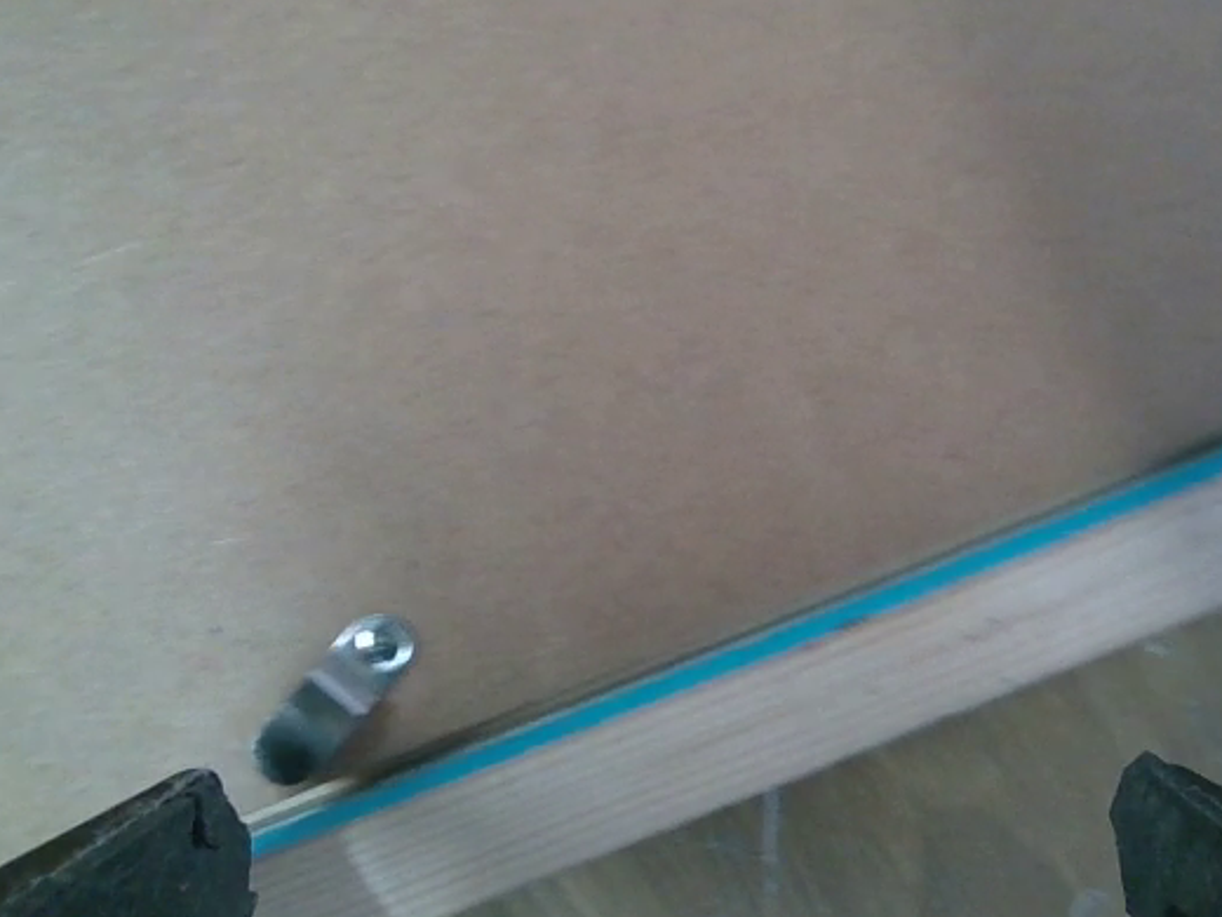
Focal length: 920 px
**Question:** Depth reading at the small metal clip near (x=363, y=664), in meters? Answer in a sentence.
**Answer:** The photo places the small metal clip near (x=363, y=664) at a depth of 0.118m.

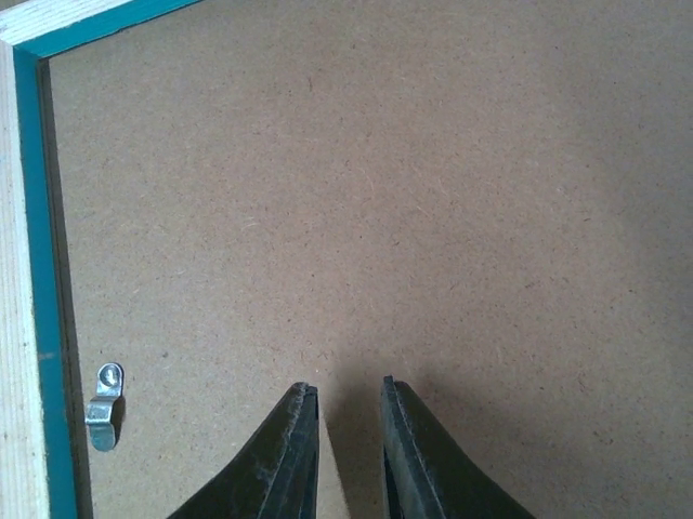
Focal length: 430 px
**Question:** Depth reading at the teal strip near (x=97, y=27), in meters? Answer in a sentence.
**Answer:** The photo places the teal strip near (x=97, y=27) at a depth of 0.134m.

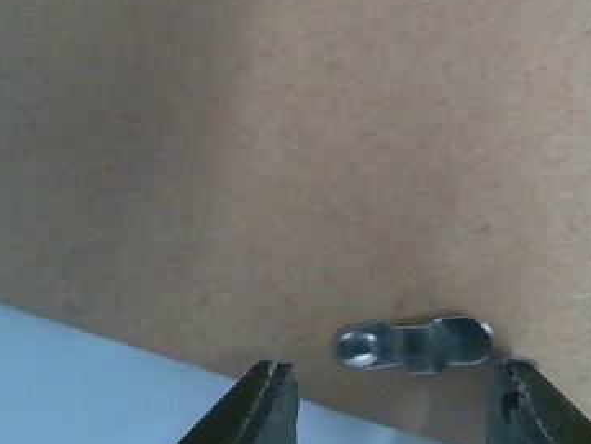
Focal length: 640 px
**Question:** Depth reading at the small metal clip near (x=457, y=341), in meters? Answer in a sentence.
**Answer:** The photo places the small metal clip near (x=457, y=341) at a depth of 0.098m.

